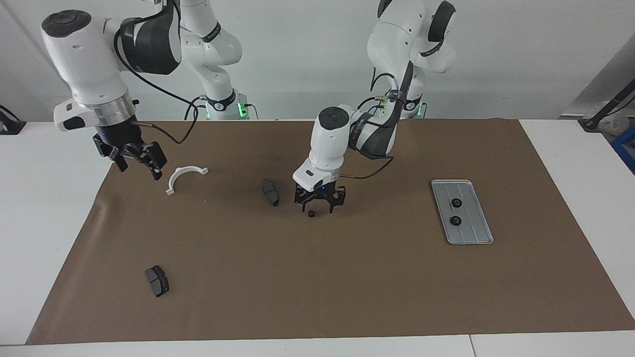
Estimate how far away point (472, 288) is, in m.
0.86
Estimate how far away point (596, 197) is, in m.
1.06
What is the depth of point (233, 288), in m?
0.85
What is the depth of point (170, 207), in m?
0.99
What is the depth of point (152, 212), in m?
0.98
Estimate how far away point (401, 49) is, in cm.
73.2
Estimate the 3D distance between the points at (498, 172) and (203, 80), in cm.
116.7
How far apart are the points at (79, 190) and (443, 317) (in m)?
1.20
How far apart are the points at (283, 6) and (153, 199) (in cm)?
109.1
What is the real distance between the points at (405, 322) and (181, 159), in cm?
90.9
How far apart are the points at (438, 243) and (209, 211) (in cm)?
73.2
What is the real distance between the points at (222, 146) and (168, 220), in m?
0.34
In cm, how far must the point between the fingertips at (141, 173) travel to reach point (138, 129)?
13.7
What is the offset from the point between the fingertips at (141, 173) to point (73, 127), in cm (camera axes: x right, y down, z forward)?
-2.2, -8.0, -17.1
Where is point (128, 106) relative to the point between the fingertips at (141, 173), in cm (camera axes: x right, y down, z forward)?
5.5, -12.6, -13.7
